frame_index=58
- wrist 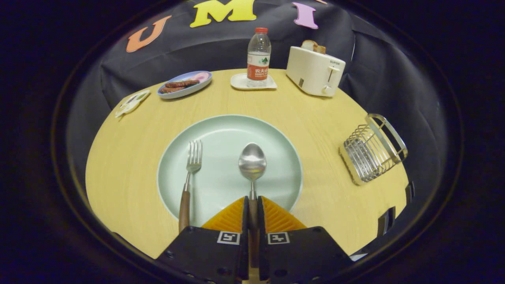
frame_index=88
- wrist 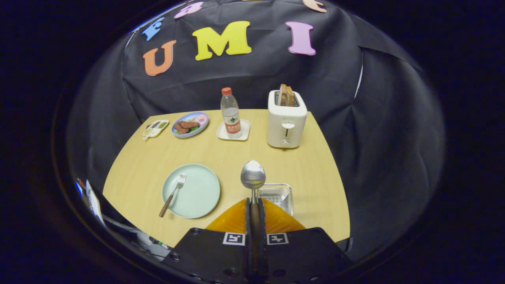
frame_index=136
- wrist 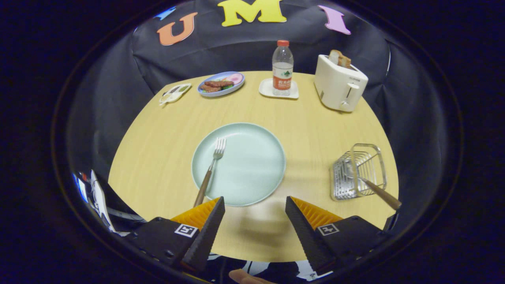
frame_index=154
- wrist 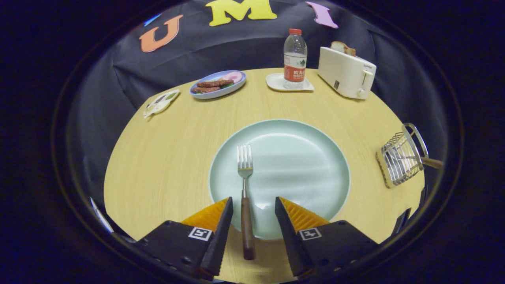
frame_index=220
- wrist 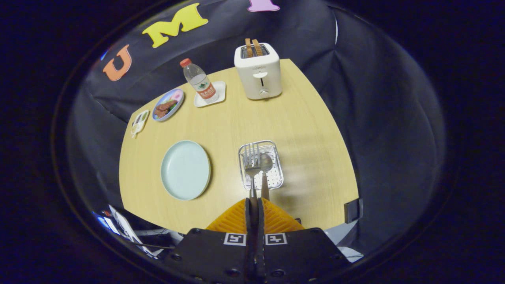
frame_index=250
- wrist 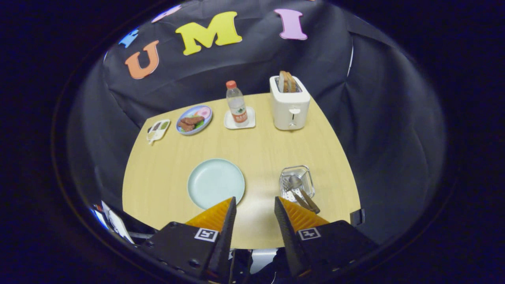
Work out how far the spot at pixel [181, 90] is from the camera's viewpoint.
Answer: 26.2 inches
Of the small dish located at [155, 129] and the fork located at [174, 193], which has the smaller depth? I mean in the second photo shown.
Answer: the fork
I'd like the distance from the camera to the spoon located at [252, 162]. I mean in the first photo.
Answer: 7.2 inches
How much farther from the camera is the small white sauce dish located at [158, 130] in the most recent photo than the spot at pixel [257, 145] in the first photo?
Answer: 14.5 inches
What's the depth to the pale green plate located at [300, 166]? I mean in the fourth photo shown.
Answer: 7.7 inches
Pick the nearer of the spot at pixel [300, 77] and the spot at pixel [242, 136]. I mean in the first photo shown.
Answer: the spot at pixel [242, 136]
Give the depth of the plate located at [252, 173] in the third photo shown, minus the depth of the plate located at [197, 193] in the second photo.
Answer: -2.8 inches
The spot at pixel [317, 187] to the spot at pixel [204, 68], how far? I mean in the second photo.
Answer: 35.2 inches
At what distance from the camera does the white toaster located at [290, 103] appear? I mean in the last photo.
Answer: 15.1 inches
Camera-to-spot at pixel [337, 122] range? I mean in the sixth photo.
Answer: 38.0 inches
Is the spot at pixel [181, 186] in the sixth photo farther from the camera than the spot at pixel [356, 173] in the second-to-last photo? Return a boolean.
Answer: false
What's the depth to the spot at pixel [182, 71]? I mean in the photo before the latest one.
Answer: 21.4 inches
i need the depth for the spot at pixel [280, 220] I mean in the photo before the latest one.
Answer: 3.5 inches
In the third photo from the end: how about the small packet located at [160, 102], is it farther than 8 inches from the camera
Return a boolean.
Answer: true
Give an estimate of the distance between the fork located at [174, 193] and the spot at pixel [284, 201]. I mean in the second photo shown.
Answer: 13.5 inches
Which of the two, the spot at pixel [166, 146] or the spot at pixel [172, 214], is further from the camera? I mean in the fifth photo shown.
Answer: the spot at pixel [166, 146]
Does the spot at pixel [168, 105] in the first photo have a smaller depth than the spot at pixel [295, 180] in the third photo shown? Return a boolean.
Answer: false
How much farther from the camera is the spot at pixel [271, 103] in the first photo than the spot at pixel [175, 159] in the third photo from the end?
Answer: 3.1 inches
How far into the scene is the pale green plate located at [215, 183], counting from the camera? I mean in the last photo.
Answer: 15.9 inches
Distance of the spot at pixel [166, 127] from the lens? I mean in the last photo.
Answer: 22.8 inches
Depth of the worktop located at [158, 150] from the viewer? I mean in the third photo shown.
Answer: 12.7 inches
